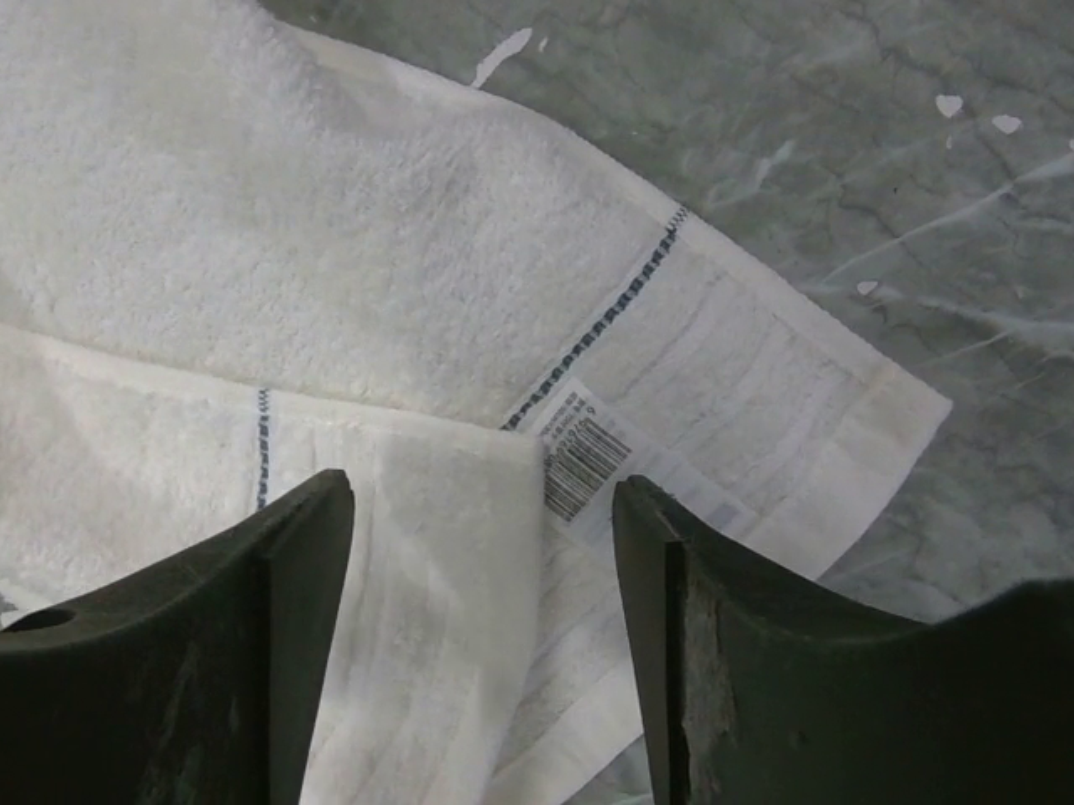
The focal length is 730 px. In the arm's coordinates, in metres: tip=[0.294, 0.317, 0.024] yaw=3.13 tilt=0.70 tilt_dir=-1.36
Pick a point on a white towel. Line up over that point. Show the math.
White towel: at (192, 192)
Where the gripper would land: (495, 471)
Gap right in the image ≈ -0.070 m
Gap up in the image ≈ 0.061 m
Image right, in the arm's axes = (cos(yaw), sin(yaw)) = (cos(3.13), sin(3.13)) = (-1.000, 0.012)
Image up, in the arm's axes = (-sin(yaw), cos(yaw)) = (-0.012, -1.000)
Move = gap right · image right + gap up · image up = -0.070 · (-1.000, 0.012) + 0.061 · (-0.012, -1.000) = (0.069, -0.062) m
New position = tip + move = (0.294, 0.317) + (0.069, -0.062) = (0.363, 0.255) m
Distance to move = √(0.069² + (-0.062)²) = 0.093 m
Lined up to begin with (within 0.02 m)? 0.093 ≥ 0.02, so no
